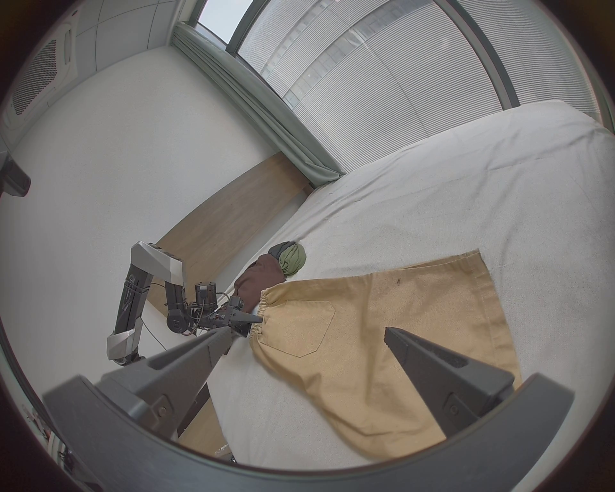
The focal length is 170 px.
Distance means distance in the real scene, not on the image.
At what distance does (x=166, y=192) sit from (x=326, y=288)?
1.146 metres

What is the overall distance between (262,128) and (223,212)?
2.548ft

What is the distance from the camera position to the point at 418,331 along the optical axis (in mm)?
177

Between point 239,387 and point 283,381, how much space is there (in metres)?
0.138

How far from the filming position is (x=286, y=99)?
1102mm

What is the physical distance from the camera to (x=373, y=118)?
0.920 meters

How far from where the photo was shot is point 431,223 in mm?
299

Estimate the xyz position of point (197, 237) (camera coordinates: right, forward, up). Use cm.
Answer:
(-66.3, 89.5, 5.6)

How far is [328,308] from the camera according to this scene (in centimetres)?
31.4

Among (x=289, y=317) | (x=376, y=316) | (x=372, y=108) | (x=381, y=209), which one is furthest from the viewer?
(x=372, y=108)

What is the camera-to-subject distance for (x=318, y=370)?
0.201 metres

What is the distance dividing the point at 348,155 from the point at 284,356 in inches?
54.61

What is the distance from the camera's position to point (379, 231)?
16.05 inches

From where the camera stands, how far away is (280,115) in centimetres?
105.8

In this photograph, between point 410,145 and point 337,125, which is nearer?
point 410,145

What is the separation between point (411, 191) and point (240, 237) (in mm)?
980

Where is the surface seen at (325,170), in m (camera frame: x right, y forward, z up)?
(0.154, 1.253, 0.612)

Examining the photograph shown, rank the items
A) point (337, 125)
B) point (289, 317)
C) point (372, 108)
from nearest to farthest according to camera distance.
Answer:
point (289, 317) → point (372, 108) → point (337, 125)

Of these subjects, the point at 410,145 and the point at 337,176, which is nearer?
the point at 410,145

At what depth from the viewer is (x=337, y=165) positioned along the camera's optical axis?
124.2cm

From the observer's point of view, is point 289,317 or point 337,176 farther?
point 337,176

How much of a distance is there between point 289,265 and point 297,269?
0.032 meters

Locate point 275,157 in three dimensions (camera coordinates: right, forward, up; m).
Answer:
(-0.269, 1.300, 0.766)
